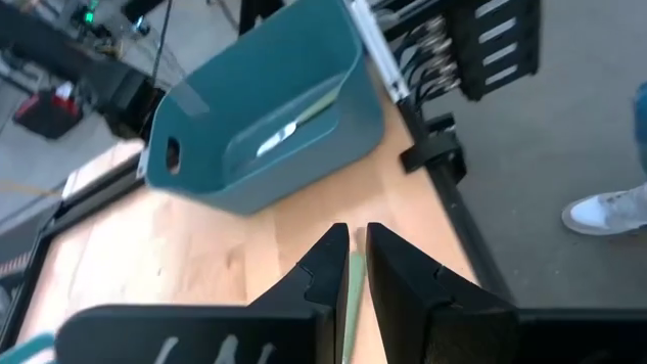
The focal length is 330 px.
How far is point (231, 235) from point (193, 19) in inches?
139.25

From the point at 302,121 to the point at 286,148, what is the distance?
0.04m

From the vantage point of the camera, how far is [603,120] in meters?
1.05

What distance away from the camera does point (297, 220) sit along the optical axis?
391 mm

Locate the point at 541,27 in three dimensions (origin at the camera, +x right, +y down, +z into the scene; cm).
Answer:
(31.2, -22.2, 46.9)

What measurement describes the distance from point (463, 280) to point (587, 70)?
1479mm

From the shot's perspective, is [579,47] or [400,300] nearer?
[400,300]

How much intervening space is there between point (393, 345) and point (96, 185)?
0.75 m

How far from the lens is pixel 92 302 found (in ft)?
1.68

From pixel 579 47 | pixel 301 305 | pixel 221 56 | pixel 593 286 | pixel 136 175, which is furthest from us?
pixel 579 47

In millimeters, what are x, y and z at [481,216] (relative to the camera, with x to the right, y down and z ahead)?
(524, 113, 1086)

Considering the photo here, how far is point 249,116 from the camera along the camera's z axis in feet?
1.63

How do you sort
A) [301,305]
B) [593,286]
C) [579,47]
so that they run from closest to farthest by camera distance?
[301,305], [593,286], [579,47]

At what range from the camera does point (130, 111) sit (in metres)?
0.48

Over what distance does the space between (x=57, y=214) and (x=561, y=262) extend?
1253 millimetres

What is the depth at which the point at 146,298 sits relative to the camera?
1.503ft

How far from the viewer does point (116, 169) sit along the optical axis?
65.4 cm

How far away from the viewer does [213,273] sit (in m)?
0.42

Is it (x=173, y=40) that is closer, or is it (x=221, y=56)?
(x=221, y=56)

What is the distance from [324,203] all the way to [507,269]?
83.4 centimetres

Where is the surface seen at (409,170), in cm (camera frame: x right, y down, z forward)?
(9.0, -1.2, 34.6)

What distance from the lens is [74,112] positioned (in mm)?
3364

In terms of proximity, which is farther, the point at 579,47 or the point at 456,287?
the point at 579,47
